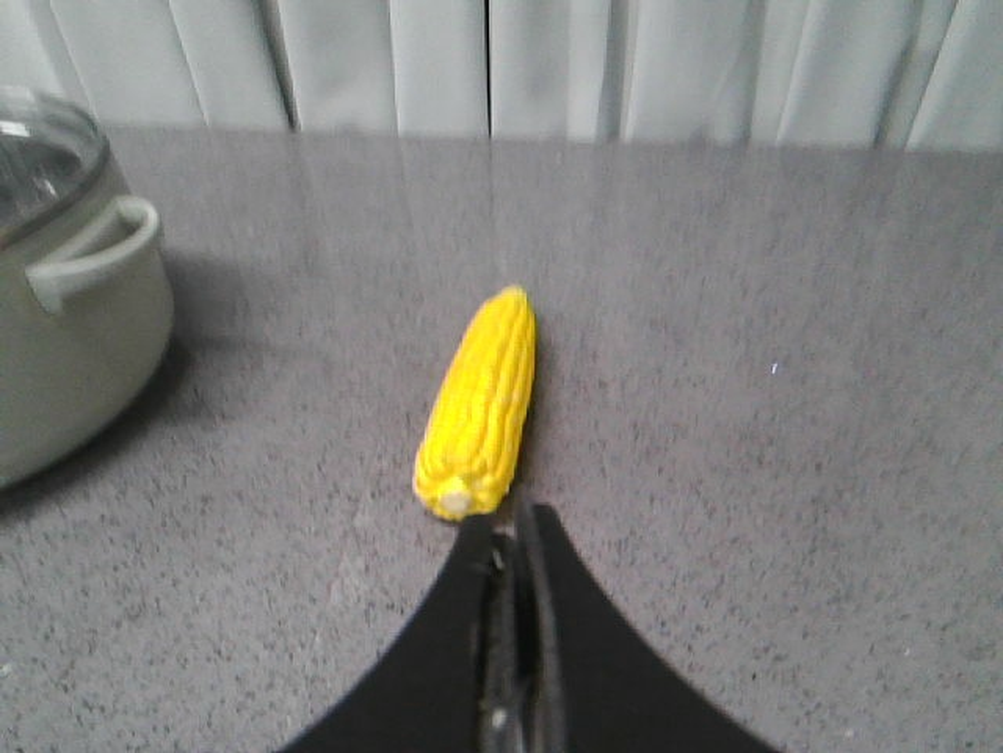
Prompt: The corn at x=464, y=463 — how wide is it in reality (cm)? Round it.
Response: 5 centimetres

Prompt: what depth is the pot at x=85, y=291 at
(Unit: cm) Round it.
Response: 37 centimetres

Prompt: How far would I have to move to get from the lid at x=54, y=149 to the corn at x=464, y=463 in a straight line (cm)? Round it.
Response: 31 centimetres

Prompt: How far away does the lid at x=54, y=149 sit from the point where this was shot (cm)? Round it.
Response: 45 centimetres

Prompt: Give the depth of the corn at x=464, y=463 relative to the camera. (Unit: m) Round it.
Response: 0.36 metres

